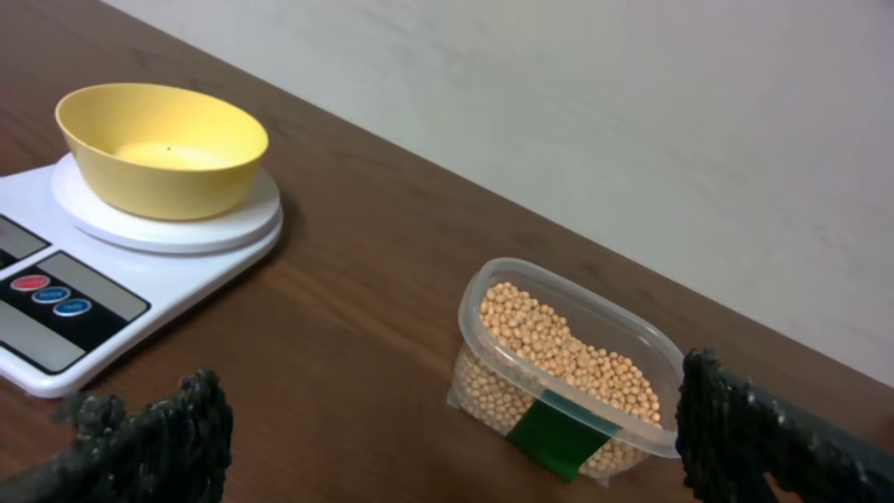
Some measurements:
Query: Which way should a virtual pan shift the view, right or left, so that the white digital scale at (106, 270) drifts toward the centre?
a. left b. right
Result: a
Query: If this photo were cropped to just its right half, would most of the pale yellow bowl at (165, 146) survive the crop?
a. no b. yes
Result: a
Query: To hide the pale yellow bowl at (165, 146), which half of the photo should you cover, the left or right?
a. left b. right
Result: a
